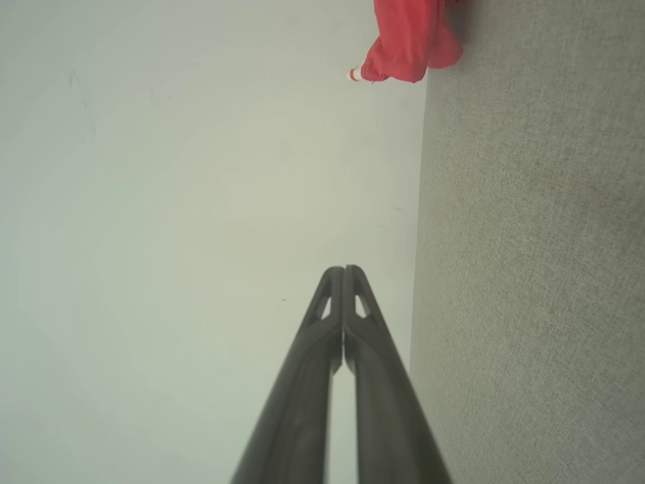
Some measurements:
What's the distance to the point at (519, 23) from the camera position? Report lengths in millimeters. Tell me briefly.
From where the picture was taken, the point at (519, 23) is about 191 millimeters away.

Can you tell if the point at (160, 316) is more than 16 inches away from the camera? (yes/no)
yes

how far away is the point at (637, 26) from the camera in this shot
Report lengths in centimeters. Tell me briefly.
The estimated depth of the point at (637, 26) from the camera is 11.6 centimeters.

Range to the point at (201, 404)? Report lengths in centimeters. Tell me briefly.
The camera is separated from the point at (201, 404) by 73.1 centimeters.

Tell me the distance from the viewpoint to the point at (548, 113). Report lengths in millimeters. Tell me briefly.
The z-distance from the camera to the point at (548, 113) is 167 millimeters.

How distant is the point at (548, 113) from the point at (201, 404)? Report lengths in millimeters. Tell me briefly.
Measured point to point, the point at (201, 404) and the point at (548, 113) are 813 millimeters apart.

